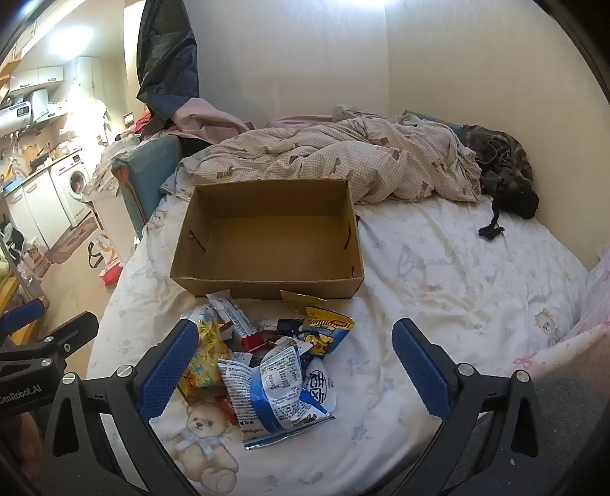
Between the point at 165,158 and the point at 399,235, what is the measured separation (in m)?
0.854

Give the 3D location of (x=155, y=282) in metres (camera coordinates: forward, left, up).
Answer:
(0.419, 0.286, -0.059)

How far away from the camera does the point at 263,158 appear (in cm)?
77.8

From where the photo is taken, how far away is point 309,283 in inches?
12.08

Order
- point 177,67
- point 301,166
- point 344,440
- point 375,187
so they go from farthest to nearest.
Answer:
point 177,67, point 301,166, point 375,187, point 344,440

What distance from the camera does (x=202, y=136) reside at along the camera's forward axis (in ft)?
3.149

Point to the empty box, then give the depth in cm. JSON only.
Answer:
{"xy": [267, 244], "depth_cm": 44.5}

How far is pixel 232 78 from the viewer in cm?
133.2

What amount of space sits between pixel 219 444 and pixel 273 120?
5.573 ft

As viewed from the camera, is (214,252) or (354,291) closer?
(354,291)

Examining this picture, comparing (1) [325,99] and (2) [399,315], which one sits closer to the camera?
(2) [399,315]

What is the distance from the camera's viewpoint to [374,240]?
48.2 cm

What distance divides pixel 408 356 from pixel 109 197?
1.105 m

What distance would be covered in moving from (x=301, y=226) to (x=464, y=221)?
18.60 inches

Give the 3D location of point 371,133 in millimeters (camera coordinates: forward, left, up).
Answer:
(698, -257, 409)

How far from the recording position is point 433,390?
64 mm

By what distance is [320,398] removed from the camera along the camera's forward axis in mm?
232

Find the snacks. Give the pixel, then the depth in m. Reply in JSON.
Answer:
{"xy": [267, 363], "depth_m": 0.232}

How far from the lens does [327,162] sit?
60.7cm
